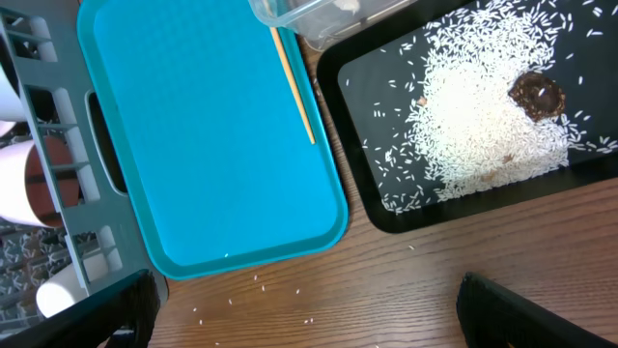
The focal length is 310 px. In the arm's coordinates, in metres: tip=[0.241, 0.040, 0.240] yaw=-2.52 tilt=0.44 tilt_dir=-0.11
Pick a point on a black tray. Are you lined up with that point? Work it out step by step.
Black tray: pixel (593, 168)
Spot straight below the gripper: (387, 175)
Error right in the picture ≈ 0.166 m
Error up in the picture ≈ 0.016 m
Picture right, in the arm's axes = (cos(yaw), sin(yaw)) = (cos(-2.52), sin(-2.52)) = (-0.813, -0.582)
Picture up, in the arm's axes = (-sin(yaw), cos(yaw)) = (0.582, -0.813)
Move = error right * picture right + error up * picture up = 0.166 * (-0.813, -0.582) + 0.016 * (0.582, -0.813) = (-0.126, -0.110) m
New position = tip + move = (0.241, 0.040) + (-0.126, -0.110) = (0.115, -0.070) m
Distance to move = sqrt((-0.126)^2 + (-0.110)^2) = 0.167 m
Lined up (within 0.02 m)? 0.167 >= 0.02, so no
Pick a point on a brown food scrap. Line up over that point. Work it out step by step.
Brown food scrap: pixel (537, 95)
Spot straight below the gripper: (387, 175)
Error right in the picture ≈ 0.120 m
Error up in the picture ≈ 0.076 m
Picture right, in the arm's axes = (cos(yaw), sin(yaw)) = (cos(-2.52), sin(-2.52)) = (-0.813, -0.582)
Picture up, in the arm's axes = (-sin(yaw), cos(yaw)) = (0.582, -0.813)
Move = error right * picture right + error up * picture up = 0.120 * (-0.813, -0.582) + 0.076 * (0.582, -0.813) = (-0.053, -0.132) m
New position = tip + move = (0.241, 0.040) + (-0.053, -0.132) = (0.188, -0.092) m
Distance to move = sqrt((-0.053)^2 + (-0.132)^2) = 0.142 m
Lined up before the move (within 0.02 m)? 0.142 >= 0.02, so no
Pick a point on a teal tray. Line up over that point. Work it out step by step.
Teal tray: pixel (235, 184)
Spot straight below the gripper: (387, 175)
Error right in the picture ≈ -0.186 m
Error up in the picture ≈ -0.021 m
Picture right, in the arm's axes = (cos(yaw), sin(yaw)) = (cos(-2.52), sin(-2.52)) = (-0.813, -0.582)
Picture up, in the arm's axes = (-sin(yaw), cos(yaw)) = (0.582, -0.813)
Move = error right * picture right + error up * picture up = -0.186 * (-0.813, -0.582) + (-0.021) * (0.582, -0.813) = (0.139, 0.125) m
New position = tip + move = (0.241, 0.040) + (0.139, 0.125) = (0.380, 0.165) m
Distance to move = sqrt(0.139^2 + 0.125^2) = 0.187 m
Lined up before the move (within 0.02 m)? 0.187 >= 0.02, so no
